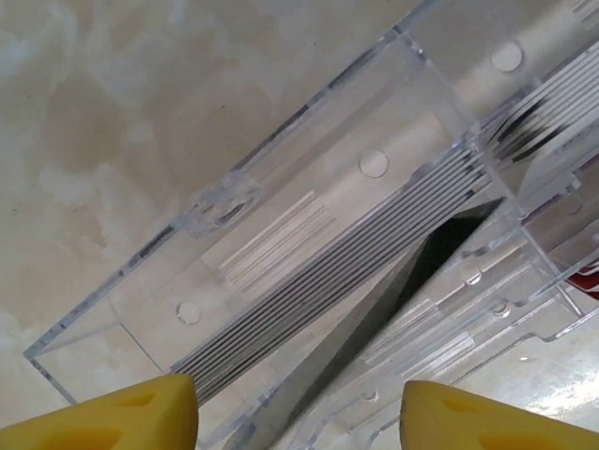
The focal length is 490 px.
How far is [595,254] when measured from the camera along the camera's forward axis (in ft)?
0.408

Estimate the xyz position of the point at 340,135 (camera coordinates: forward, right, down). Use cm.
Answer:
(18.2, 1.5, -3.3)

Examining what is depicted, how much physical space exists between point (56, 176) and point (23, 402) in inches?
4.30

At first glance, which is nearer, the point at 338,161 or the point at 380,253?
the point at 380,253

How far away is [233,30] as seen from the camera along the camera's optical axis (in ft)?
0.592

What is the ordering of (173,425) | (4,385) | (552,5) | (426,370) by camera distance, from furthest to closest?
(4,385) → (426,370) → (552,5) → (173,425)

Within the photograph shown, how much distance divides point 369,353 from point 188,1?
151mm

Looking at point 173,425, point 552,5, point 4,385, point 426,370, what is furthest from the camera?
point 4,385

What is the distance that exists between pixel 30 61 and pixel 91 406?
169mm

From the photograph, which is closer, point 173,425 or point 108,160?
point 173,425

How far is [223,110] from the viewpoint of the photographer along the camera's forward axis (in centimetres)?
18.6

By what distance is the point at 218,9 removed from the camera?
0.180 metres

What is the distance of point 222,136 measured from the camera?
0.617 ft

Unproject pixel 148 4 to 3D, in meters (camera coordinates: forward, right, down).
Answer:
(0.183, -0.057, -0.083)

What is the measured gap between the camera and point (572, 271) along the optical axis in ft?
0.416

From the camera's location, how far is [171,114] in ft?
0.622

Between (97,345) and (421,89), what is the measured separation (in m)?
0.171

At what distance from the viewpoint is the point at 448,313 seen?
18.6 centimetres

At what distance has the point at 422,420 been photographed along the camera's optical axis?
0.080 meters

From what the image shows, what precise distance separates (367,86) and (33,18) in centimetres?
13.5

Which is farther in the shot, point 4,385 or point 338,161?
point 4,385

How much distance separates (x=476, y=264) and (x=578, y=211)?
59 millimetres

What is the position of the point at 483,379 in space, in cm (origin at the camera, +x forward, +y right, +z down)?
(18.9, 7.1, 6.0)
